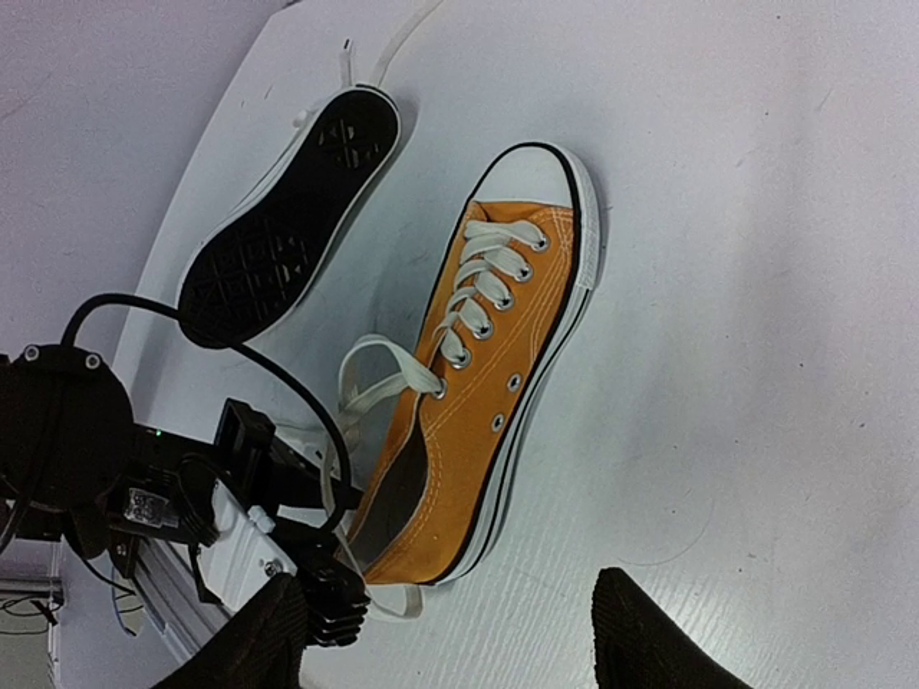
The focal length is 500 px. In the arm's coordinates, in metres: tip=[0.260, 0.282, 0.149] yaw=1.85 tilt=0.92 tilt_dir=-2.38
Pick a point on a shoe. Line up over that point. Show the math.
Shoe: at (256, 266)
Spot straight below the gripper: (619, 536)
Gap right in the picture: about -0.232 m
Gap up in the picture: about 0.185 m
Picture right, in the arm's axes = (cos(yaw), sin(yaw)) = (cos(1.85), sin(1.85)) = (-0.276, 0.961)
Picture up, in the arm's axes = (-sin(yaw), cos(yaw)) = (-0.961, -0.276)
Move = gap right * picture right + gap up * picture up = -0.232 * (-0.276, 0.961) + 0.185 * (-0.961, -0.276) = (-0.114, -0.274) m
Goal = tip + move = (0.260, 0.282) + (-0.114, -0.274) = (0.146, 0.008) m
Length of the move = sqrt((-0.114)^2 + (-0.274)^2) = 0.297 m
Lined up to begin with (within 0.02 m)? 0.297 >= 0.02, so no
